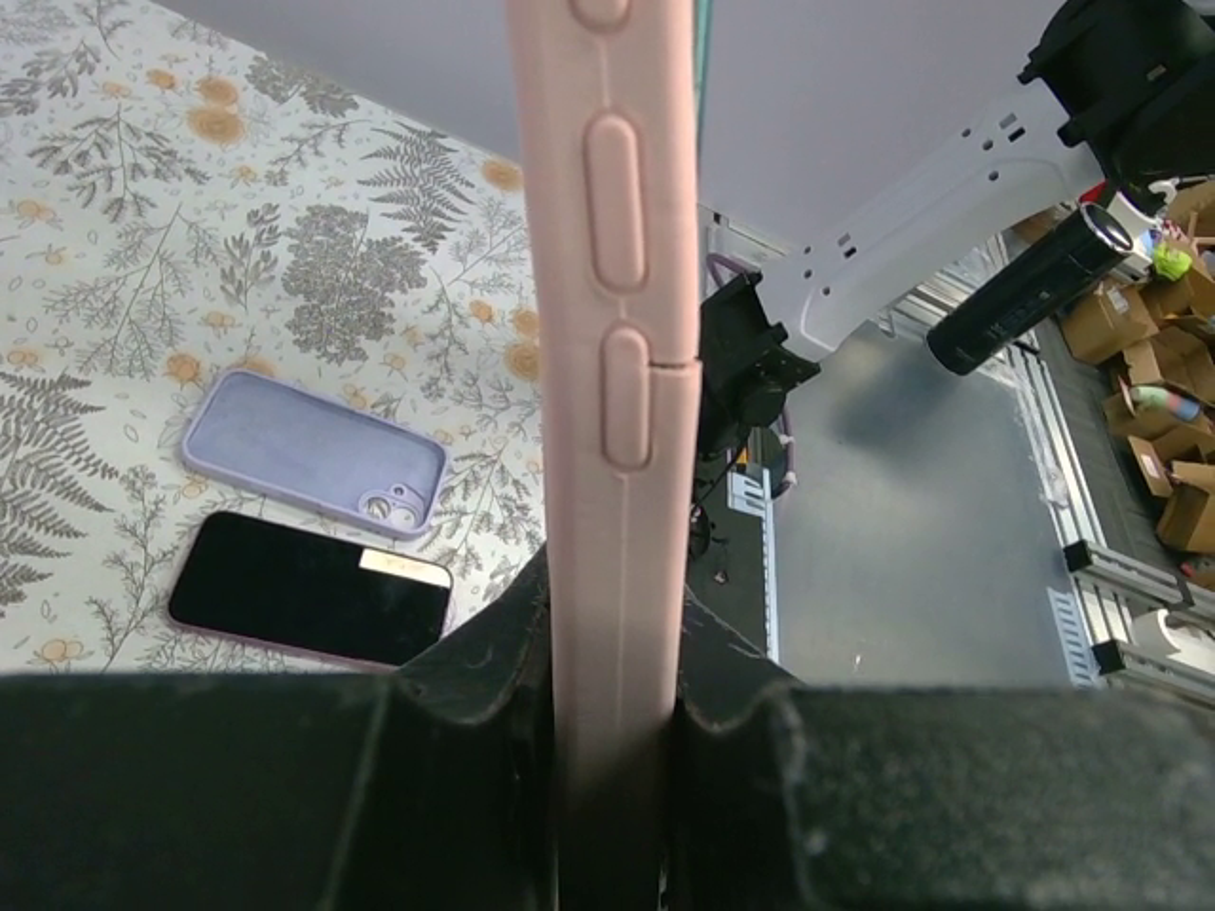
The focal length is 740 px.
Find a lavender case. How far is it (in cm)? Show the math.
Pixel: (289, 445)
Endpoints: (198, 413), (437, 496)
Size in the image = sqrt((437 - 198)^2 + (496 - 413)^2) = 253 px
Actual size ≈ 15.3 cm
Depth = focal length * actual size / size in the image = 740 * 15.3 / 253 = 44.8 cm
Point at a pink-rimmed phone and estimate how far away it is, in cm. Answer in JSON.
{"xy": [600, 65], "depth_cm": 4.7}
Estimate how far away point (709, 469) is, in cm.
59.8
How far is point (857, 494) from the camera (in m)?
0.681
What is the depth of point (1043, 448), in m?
0.866
